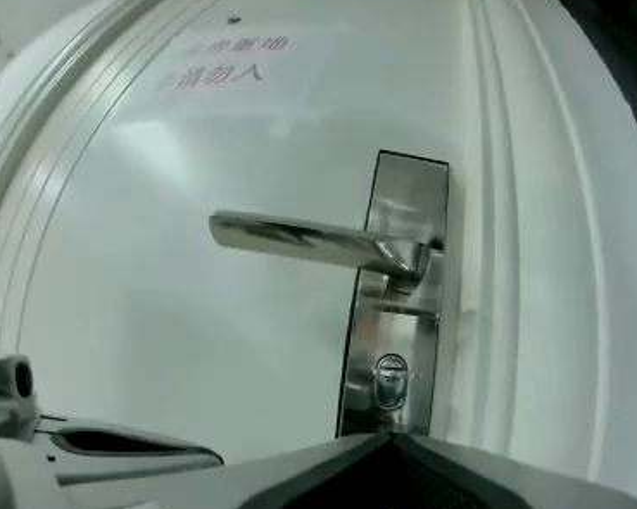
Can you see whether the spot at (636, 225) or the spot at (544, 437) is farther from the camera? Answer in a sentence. Of the spot at (636, 225) and the spot at (544, 437), the more remote from the camera is the spot at (636, 225).
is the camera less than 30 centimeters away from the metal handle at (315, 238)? Yes
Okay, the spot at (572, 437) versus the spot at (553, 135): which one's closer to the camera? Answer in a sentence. Of the spot at (572, 437) and the spot at (553, 135), nearest the camera position is the spot at (572, 437).
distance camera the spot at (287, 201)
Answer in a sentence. In camera coordinates, the spot at (287, 201) has a depth of 25 centimeters.
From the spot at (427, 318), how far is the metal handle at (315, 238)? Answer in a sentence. The 3D distance between the spot at (427, 318) and the metal handle at (315, 238) comes to 10 centimeters.
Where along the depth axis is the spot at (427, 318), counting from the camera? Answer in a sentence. The depth at the spot at (427, 318) is 18 centimeters.
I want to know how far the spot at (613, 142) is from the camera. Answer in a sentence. Judging by eye, the spot at (613, 142) is 19 centimeters from the camera.
